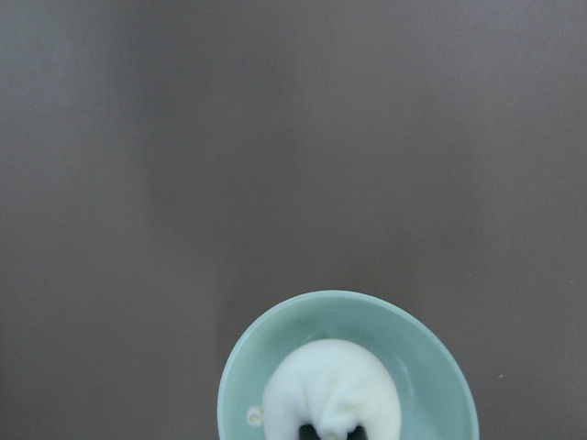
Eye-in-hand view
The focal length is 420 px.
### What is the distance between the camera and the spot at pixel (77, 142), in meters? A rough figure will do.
0.34 meters

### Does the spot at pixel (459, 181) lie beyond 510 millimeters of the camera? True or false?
false

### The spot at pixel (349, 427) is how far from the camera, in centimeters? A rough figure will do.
15 centimeters

